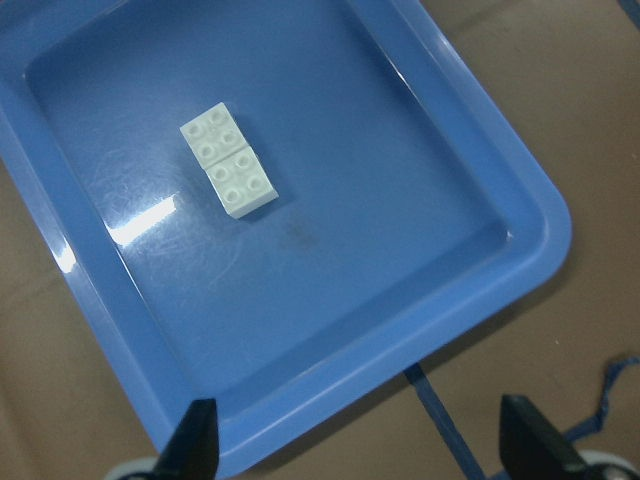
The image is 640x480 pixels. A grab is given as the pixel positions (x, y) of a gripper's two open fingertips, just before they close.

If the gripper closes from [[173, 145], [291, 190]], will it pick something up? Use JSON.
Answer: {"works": true}

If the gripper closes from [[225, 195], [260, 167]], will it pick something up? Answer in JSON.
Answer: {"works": false, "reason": "too_narrow"}

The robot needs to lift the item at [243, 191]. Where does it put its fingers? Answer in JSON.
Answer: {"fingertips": [[196, 185], [269, 141]]}

